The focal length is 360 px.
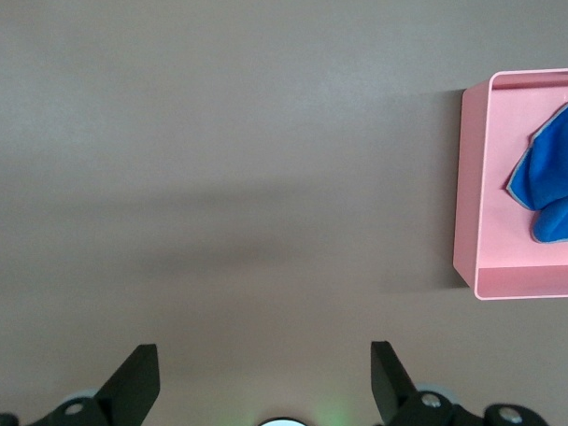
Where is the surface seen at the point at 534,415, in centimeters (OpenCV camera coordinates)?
(6.7, 5.4, 9.4)

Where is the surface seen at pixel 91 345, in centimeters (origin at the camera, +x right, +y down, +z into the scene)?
(-37.1, 25.4, 69.3)

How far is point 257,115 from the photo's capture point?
23.07 inches

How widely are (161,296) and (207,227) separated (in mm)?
162

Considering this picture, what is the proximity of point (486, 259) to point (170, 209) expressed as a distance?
21.89 inches

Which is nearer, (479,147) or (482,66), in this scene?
(479,147)

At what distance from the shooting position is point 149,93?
0.586 m

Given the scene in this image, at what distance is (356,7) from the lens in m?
0.545

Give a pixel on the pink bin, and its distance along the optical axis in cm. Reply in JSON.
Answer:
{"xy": [468, 234], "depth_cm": 55.2}

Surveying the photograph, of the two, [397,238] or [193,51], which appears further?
[397,238]

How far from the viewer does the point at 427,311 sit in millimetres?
648

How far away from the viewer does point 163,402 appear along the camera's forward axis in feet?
2.344

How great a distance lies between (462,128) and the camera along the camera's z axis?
56.7 centimetres

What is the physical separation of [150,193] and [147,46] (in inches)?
9.28

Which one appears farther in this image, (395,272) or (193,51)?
(395,272)

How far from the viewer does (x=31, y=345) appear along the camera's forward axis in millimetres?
699

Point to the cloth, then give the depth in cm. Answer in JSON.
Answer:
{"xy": [554, 181], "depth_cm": 54.0}

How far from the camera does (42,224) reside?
64.4cm

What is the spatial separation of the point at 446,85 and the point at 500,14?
0.125 metres
